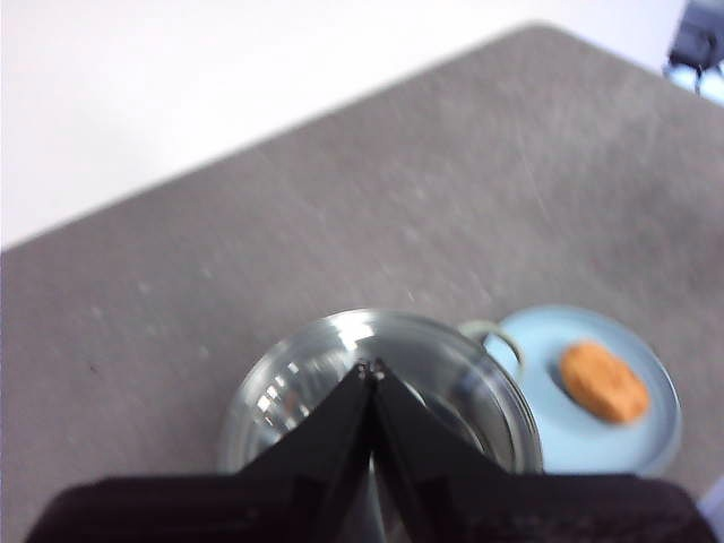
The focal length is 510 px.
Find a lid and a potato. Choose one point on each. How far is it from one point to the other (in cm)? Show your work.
Lid: at (307, 378), depth ≈ 46.2 cm
Potato: at (603, 380), depth ≈ 51.7 cm
Gap in the image plane ≈ 29.0 cm
Depth gap = 51.7 − 46.2 = 5.5 cm
Total distance = √(gap in the image plane² + depth gap²) = √(29.0² + 5.5²) = 29.5 cm
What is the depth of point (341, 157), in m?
0.866
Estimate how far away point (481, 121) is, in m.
0.913
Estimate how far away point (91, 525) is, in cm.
5.2
